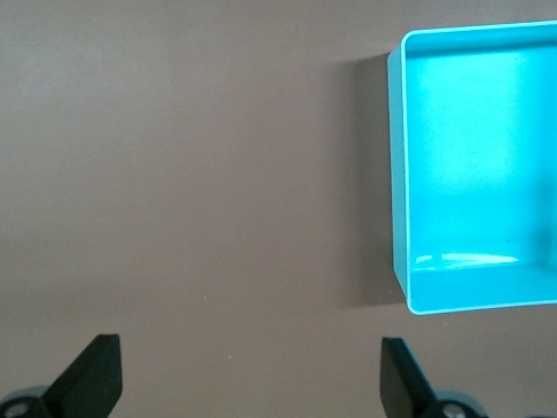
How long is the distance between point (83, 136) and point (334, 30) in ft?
1.16

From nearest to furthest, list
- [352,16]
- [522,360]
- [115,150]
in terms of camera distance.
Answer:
[352,16] < [115,150] < [522,360]

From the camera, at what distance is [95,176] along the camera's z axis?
23.33 inches

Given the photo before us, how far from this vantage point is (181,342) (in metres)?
0.65

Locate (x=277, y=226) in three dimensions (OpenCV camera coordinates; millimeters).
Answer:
(-1, 23, 608)

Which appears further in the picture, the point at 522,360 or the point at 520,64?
the point at 522,360

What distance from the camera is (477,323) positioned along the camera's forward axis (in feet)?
2.10

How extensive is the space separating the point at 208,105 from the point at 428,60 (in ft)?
0.95

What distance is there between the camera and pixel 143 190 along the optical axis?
59.7 cm

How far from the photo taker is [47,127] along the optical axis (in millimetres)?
578

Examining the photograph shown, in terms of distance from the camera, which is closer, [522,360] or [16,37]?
[16,37]

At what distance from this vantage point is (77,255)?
2.027 feet

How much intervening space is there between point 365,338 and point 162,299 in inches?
11.60

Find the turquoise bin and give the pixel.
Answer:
(395,162)

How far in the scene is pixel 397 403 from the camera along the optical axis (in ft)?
0.42

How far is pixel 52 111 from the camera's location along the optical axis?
0.57m

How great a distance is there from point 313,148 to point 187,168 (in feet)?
0.56

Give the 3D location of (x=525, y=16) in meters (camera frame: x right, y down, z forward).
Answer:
(0.315, -0.246, 0.545)
